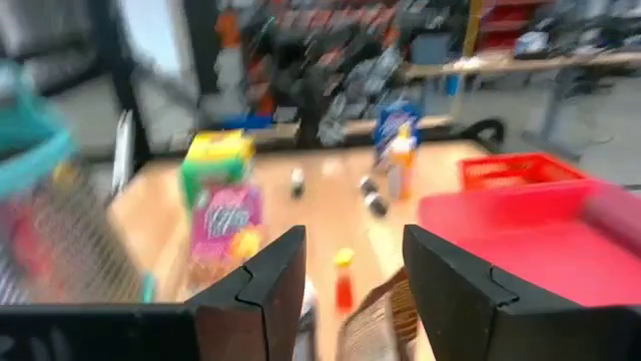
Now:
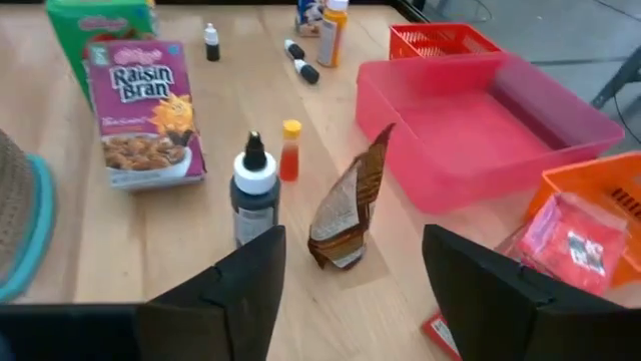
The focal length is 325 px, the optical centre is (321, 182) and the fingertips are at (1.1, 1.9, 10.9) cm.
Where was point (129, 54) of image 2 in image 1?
[221, 200]
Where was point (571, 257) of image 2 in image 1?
out of view
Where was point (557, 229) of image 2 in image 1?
out of view
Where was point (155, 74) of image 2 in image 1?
[236, 216]
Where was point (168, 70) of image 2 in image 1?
[247, 212]
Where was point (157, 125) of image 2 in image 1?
[228, 257]
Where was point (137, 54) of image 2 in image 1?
[227, 199]
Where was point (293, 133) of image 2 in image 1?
[344, 263]
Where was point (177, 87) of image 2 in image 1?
[251, 226]
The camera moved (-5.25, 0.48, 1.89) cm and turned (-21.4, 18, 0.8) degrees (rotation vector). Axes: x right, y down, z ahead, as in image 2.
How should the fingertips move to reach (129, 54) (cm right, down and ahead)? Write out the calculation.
In image 1: (221, 200)
Lens distortion: small
With the camera's turn undone = (221, 200) rotated by (21.4, -18, -0.8) degrees = (81, 69)
Shift in x = 81 - 129 = -48 px
Pixels from centre = 81 - 321 = -240 px
Depth = (focal length * move right - pixels from centre * move ahead) / shift = (325 * (-5.25) - (-240) * 1.89) / (-48) = (-1706.25 - (-453.6)) / (-48) = -1252.65 / (-48) = 26.1 cm
Right of the camera: about -15.6 cm
Down from the camera: about -10.4 cm
From the fingertips = (right, down, depth) - fingertips = (-15.6, -10.4, 26.1) - (1.1, 1.9, 10.9) = (-16.7, -12.3, 15.2) cm
Would closing now pinch that exact spot? no
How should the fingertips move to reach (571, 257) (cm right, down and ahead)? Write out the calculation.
In image 1: out of view, so can't triangulate
Estimated depth: about 16.1 cm
Right of the camera = (x - centre x) * depth / focal length = (571 - 321) * 16.1 / 325 = 12.4 cm
Down from the camera = (y - centre y) * depth / focal length = (257 - 182) * 16.1 / 325 = 3.7 cm
From the fingertips = (right, down, depth) - fingertips = (12.4, 3.7, 16.1) - (1.1, 1.9, 10.9) = (11.3, 1.8, 5.2) cm
Would closing now pinch that exact spot? no
